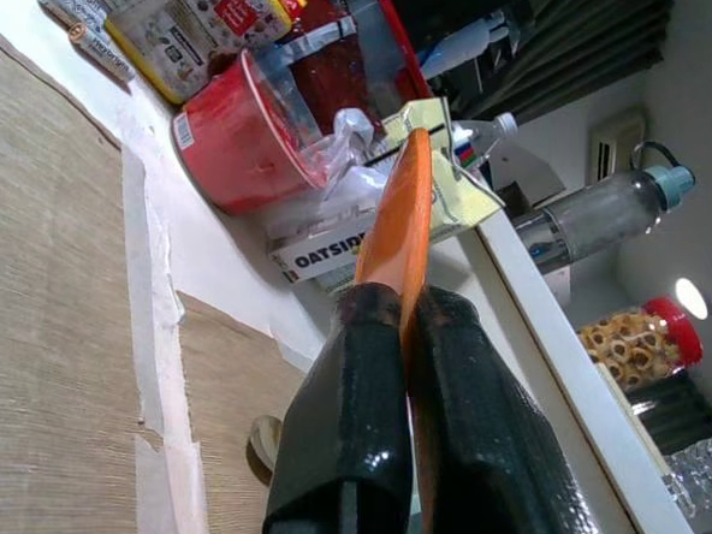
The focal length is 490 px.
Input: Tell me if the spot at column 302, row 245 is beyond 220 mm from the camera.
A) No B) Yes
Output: B
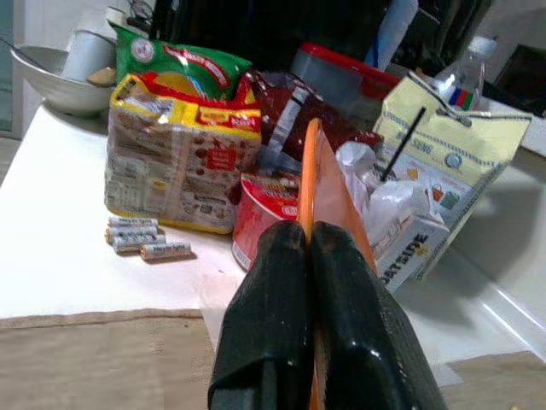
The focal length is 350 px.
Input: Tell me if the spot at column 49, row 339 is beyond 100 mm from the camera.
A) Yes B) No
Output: A
